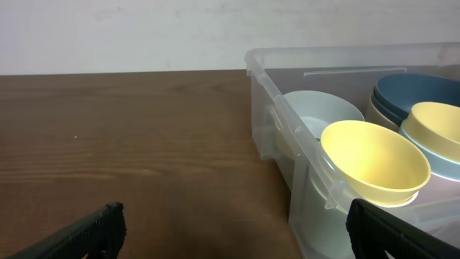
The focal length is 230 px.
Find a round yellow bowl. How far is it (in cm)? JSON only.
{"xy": [381, 162], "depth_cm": 19.9}
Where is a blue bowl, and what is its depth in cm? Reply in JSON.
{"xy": [403, 90], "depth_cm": 38.0}
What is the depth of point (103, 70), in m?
0.575
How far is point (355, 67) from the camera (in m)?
0.380
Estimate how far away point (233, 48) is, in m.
0.582
